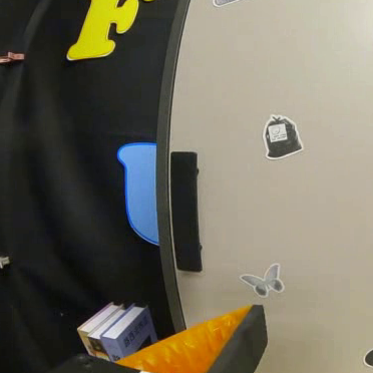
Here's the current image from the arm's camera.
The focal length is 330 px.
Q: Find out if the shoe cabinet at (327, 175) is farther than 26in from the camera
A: no
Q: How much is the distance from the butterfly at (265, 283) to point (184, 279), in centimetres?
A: 10.4cm
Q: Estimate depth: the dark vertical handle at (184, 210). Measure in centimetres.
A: 39.9cm
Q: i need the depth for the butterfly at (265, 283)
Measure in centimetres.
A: 37.1cm
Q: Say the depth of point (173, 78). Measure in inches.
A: 15.7in
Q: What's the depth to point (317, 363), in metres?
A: 0.358m
